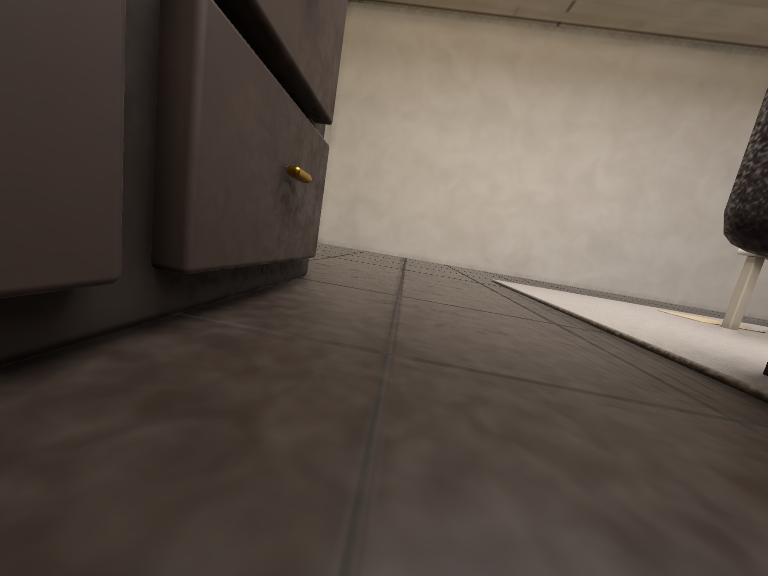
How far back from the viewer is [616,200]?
335.8 centimetres

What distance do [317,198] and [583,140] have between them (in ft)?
12.504

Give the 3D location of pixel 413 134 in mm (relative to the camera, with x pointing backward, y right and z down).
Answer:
(-3439, 355, -1848)

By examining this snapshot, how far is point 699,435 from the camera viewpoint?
0.344m

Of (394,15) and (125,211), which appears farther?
(394,15)

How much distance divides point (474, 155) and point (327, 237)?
2.061 meters

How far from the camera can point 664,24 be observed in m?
2.909

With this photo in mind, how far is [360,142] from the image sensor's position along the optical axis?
11.494 feet

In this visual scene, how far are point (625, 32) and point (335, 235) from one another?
389.0 cm

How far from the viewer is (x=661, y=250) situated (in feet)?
11.145

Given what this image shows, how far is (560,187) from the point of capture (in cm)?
338.8

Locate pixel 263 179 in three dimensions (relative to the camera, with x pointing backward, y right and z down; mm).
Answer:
(-504, -213, -192)

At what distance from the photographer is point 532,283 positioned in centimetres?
277.2

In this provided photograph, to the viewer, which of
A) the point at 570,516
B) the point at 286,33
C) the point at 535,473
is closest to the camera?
the point at 570,516

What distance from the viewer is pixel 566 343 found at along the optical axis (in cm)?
67.7

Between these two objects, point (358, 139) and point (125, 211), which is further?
point (358, 139)

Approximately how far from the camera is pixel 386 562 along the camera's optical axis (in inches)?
5.96

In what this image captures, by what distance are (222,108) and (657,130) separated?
4.612 metres

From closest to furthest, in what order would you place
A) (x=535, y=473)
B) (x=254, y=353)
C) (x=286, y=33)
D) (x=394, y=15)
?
(x=535, y=473) → (x=254, y=353) → (x=286, y=33) → (x=394, y=15)

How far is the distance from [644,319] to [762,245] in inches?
34.24

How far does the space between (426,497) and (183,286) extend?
0.431 meters

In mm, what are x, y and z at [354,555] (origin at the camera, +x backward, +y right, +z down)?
(-152, -16, 143)

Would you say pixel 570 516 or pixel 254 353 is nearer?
pixel 570 516
